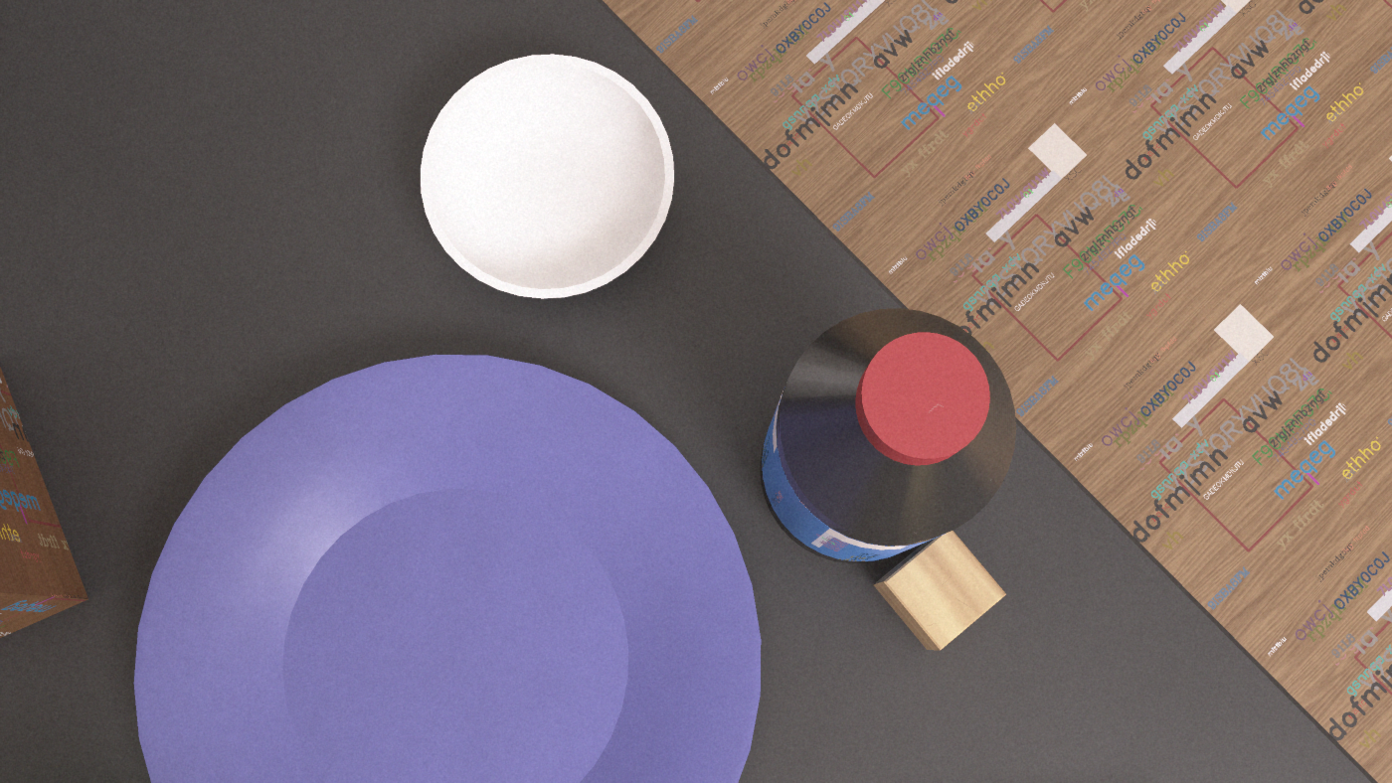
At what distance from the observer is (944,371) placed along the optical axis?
351 mm

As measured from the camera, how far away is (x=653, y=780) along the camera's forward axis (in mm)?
471

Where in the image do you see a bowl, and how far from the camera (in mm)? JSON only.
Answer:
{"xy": [547, 176], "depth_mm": 512}

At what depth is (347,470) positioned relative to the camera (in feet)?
1.602

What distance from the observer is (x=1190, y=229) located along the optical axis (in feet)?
4.639

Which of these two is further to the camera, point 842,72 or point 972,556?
point 842,72

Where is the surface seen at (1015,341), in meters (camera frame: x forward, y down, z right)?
(1.395, -0.047, 0.297)

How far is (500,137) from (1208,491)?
1.030 metres

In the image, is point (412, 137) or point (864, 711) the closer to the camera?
point (864, 711)

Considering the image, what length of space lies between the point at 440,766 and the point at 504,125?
0.213m

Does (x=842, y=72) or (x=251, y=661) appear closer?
(x=251, y=661)

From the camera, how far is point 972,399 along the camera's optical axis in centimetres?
35.0

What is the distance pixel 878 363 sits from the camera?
35.1 centimetres

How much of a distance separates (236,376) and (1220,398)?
1.091 m

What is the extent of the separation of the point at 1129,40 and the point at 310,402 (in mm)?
1156

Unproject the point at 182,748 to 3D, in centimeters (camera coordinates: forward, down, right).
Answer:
(46.7, 11.1, -16.0)

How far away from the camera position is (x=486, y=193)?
51.0 centimetres

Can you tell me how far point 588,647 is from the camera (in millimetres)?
485
